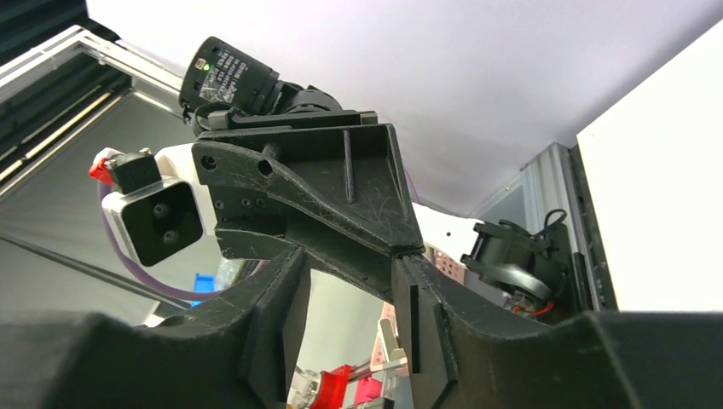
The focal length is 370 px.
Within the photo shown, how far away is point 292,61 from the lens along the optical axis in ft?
2.325

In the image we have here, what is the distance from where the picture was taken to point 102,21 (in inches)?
29.32

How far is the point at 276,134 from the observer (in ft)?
0.599

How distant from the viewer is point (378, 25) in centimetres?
61.6

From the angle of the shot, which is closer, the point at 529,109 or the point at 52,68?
the point at 529,109

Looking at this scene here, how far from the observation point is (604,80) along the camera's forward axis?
59.3 centimetres

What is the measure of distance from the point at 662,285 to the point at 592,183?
8.12 inches

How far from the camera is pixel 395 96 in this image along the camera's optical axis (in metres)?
0.710

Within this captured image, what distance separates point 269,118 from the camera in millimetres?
201

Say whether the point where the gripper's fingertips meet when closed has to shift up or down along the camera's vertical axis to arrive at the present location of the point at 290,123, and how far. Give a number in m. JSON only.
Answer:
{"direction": "up", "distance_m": 0.062}

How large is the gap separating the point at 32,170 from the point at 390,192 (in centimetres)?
364.3

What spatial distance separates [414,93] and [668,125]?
38.5 centimetres

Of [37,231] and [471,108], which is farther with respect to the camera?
[37,231]

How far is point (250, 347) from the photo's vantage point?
8.2 centimetres

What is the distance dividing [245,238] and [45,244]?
3.242 meters

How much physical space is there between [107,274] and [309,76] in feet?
8.667

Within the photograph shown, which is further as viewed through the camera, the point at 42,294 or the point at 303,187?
the point at 42,294

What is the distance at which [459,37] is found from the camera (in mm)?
599

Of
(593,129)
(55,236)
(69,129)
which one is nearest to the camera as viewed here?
(593,129)

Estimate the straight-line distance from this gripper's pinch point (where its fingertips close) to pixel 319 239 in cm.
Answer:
3.5

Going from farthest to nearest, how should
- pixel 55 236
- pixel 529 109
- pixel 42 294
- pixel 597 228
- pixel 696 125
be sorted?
pixel 55 236 → pixel 42 294 → pixel 529 109 → pixel 597 228 → pixel 696 125

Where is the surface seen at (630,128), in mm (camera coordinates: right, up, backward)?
(406, 113, -546)

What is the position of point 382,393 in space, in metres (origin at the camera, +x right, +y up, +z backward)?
(0.056, -0.446, -0.867)

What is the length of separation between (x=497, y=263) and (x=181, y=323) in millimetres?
469

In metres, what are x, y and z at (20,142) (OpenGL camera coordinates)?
(-2.600, 0.471, -2.806)

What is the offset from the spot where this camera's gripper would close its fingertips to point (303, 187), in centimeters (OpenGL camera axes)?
(-2.1, 2.5, -1.2)

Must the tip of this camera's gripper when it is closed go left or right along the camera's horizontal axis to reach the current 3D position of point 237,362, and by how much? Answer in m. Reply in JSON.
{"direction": "left", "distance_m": 0.021}
